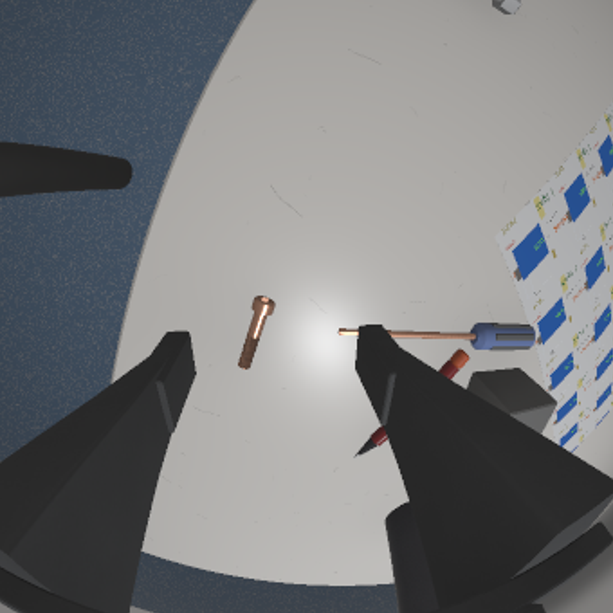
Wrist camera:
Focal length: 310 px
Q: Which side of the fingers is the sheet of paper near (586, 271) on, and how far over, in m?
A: 0.205 metres right
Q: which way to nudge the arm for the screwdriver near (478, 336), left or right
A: Right
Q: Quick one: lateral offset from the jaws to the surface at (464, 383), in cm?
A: 11.0 centimetres right
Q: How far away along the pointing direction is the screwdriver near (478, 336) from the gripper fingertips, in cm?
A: 0.9 centimetres
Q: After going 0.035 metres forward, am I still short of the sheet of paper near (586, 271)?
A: No
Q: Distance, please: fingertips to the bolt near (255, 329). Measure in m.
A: 0.016 metres
